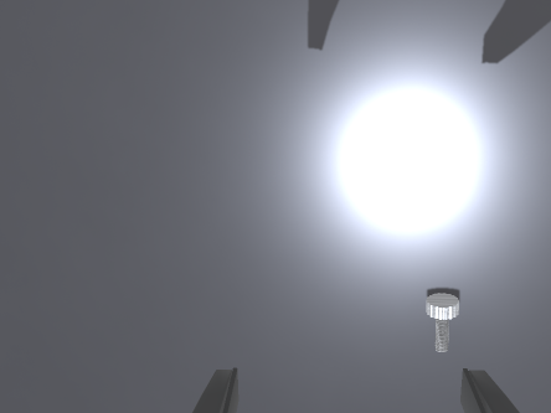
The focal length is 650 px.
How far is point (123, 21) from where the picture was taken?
376 millimetres

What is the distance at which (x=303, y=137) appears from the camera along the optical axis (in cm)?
37.5

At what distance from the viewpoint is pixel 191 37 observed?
1.214 feet

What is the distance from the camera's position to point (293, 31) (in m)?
0.356

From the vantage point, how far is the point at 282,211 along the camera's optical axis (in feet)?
1.291

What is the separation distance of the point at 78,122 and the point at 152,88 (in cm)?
5.4

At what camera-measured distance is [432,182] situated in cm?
36.7

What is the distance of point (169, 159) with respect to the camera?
0.399 meters

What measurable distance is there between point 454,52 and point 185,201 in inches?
7.15

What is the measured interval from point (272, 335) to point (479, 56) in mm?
215

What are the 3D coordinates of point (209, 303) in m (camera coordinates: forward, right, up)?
(0.427, -0.043, -0.063)

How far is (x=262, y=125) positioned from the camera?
1.241 ft

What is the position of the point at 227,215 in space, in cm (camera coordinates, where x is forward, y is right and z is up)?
(40.3, -2.9, -0.5)

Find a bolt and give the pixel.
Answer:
(442, 313)
